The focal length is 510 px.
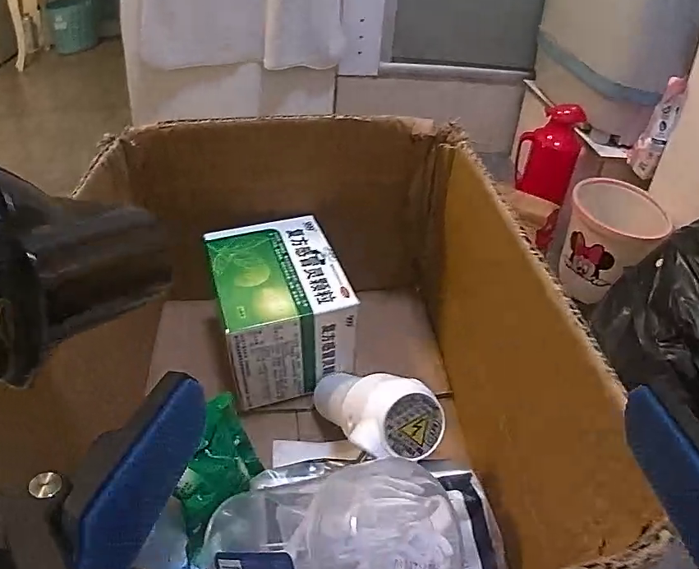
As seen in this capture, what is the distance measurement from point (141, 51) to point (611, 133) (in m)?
1.226

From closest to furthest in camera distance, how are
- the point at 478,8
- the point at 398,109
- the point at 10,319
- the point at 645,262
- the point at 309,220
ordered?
the point at 10,319 < the point at 309,220 < the point at 645,262 < the point at 478,8 < the point at 398,109

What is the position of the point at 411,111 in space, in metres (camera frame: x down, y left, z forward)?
(-0.527, -0.185, 1.480)

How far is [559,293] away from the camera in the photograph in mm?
198

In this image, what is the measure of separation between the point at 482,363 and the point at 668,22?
1005 millimetres

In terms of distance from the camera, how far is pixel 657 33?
2.763 feet

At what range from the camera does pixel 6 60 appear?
2.312 meters

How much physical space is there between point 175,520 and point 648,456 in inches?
8.96

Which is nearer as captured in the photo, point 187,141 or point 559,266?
point 187,141

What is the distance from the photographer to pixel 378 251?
14.63 inches

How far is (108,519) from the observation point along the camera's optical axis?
0.073m

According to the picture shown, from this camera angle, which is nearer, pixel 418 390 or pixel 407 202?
pixel 418 390

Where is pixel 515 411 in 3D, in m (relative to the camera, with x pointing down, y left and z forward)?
(0.064, -0.080, 0.237)

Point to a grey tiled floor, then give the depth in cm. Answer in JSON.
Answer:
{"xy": [33, 108], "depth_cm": 180.2}

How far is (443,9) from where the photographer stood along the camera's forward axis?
50.31 inches

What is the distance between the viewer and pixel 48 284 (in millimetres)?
95

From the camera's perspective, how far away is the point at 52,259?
0.097 meters

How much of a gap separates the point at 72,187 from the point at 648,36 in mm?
1584
